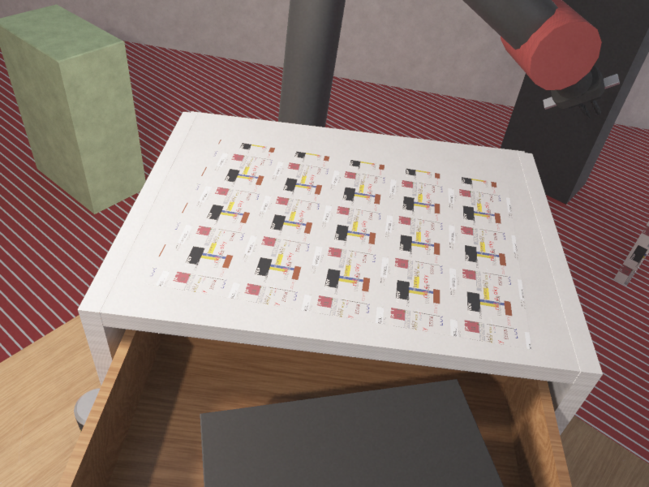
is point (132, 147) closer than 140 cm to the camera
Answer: no
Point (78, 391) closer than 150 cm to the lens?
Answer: yes
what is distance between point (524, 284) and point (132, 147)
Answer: 229.8 cm
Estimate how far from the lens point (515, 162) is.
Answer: I'd estimate 61.7 cm.
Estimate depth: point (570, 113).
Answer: Somewhere near 263.8 cm.
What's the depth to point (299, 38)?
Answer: Point (299, 38) sits about 72.1 cm away.
